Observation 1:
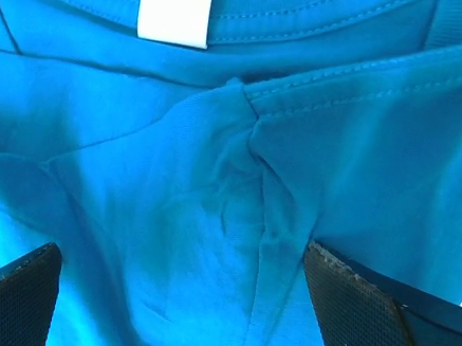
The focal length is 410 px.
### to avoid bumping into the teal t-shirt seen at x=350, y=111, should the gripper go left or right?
left

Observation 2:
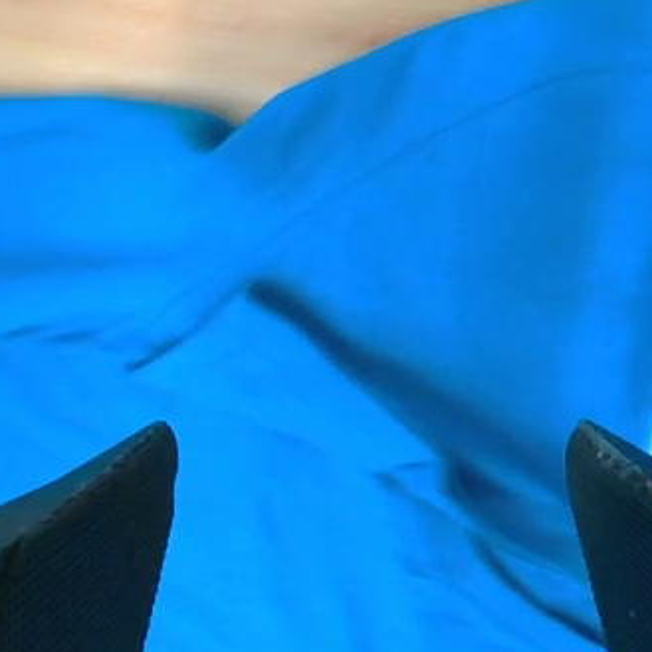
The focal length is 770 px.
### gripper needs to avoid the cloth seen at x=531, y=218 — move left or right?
left

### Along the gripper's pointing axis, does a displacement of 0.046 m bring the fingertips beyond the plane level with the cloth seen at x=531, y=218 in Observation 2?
No

